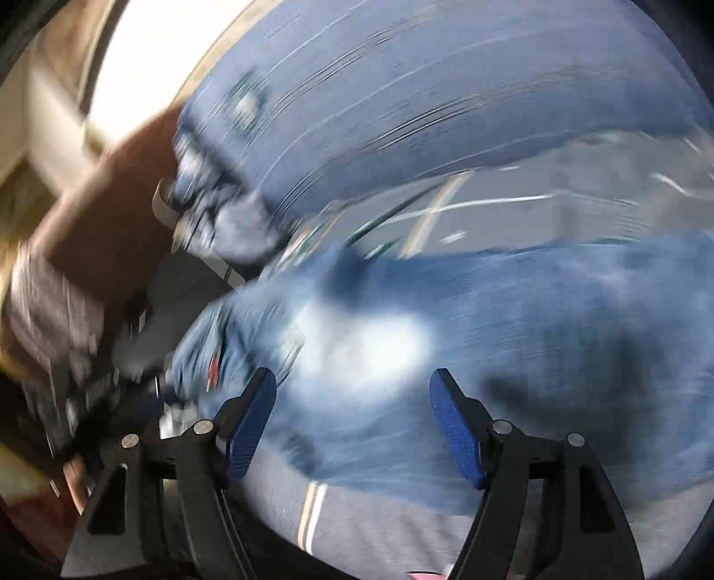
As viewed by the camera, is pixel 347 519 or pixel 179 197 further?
pixel 179 197

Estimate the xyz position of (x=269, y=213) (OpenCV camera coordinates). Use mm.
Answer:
(-178, -189, 562)

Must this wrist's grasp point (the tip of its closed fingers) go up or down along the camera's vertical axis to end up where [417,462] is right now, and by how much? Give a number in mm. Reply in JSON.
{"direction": "down", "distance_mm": 62}

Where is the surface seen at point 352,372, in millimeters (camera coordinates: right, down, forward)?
(0, 58, 217)

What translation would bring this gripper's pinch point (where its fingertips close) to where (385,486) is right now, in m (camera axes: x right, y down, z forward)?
(0.020, 0.081, 0.017)

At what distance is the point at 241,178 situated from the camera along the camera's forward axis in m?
0.533

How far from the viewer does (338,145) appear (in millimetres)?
405

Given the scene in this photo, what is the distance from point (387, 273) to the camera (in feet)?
0.822

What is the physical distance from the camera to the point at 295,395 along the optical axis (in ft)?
0.772

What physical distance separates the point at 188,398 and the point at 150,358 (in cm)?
17.2

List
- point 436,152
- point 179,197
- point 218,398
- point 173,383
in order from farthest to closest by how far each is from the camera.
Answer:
point 179,197
point 436,152
point 173,383
point 218,398

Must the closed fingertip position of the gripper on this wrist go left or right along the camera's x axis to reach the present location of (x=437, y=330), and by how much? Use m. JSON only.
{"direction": "right", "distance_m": 0.060}

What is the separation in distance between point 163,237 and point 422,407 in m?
0.745

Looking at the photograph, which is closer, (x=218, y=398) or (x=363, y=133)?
(x=218, y=398)

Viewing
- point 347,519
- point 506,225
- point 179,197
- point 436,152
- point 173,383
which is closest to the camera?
point 347,519

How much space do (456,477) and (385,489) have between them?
47 millimetres

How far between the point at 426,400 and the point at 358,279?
134 millimetres

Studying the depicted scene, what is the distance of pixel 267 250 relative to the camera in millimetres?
531

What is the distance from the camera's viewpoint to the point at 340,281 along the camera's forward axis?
0.264 m

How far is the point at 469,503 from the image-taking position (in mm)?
112

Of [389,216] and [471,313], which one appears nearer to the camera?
[471,313]

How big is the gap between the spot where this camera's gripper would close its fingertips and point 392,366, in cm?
7.5

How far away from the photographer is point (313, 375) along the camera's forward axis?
0.775 feet

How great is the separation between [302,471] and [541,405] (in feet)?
0.599

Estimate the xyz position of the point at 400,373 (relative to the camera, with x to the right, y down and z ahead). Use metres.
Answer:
(0.035, 0.052, 0.190)

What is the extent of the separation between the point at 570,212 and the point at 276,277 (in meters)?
0.306

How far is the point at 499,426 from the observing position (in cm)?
7.1
